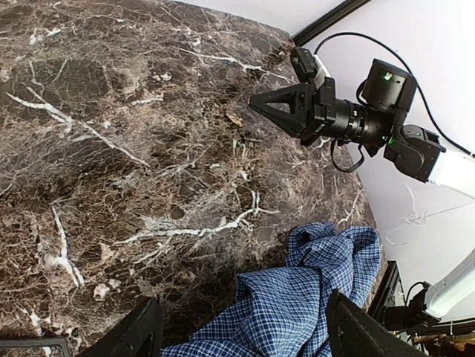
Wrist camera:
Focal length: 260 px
distance from fingertips to the cloth @ (276, 319) (metres): 0.125
